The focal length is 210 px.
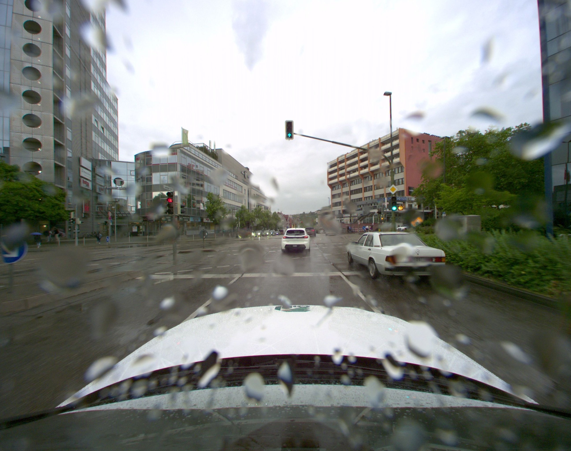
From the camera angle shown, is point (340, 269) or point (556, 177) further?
point (556, 177)

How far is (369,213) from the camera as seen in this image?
61.7m

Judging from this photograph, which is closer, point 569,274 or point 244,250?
point 569,274

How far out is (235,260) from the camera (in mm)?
9946

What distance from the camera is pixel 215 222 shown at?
149 ft

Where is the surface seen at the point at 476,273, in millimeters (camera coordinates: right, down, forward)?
(5205, 1363, 5950)

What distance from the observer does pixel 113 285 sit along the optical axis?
5.81 metres

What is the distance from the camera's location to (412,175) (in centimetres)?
6515

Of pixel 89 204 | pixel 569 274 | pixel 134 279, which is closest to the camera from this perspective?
pixel 569 274

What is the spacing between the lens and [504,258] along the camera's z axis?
214 inches

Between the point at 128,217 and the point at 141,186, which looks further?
the point at 128,217

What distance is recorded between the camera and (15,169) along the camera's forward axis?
27.1 meters

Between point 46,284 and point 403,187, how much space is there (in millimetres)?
73745

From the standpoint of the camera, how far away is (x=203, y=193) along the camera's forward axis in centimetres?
4716

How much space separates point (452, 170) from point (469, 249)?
107 ft

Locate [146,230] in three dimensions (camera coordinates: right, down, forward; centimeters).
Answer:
(-2810, 128, 4210)

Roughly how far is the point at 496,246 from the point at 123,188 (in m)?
58.1

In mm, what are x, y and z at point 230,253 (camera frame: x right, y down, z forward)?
(-3422, 1699, 12436)

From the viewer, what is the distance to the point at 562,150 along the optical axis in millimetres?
12072

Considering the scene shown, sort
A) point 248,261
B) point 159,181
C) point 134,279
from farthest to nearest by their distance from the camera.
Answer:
point 159,181
point 248,261
point 134,279

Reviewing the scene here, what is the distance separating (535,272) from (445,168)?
27998mm

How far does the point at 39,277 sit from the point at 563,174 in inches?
885

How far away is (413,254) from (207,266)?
7.16m
